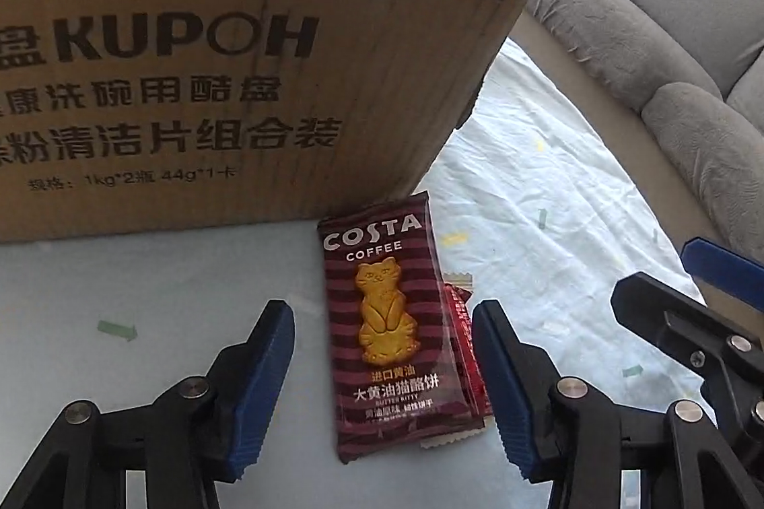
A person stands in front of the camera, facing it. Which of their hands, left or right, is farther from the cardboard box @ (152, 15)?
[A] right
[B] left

B

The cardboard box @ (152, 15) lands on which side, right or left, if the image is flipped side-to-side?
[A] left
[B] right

B

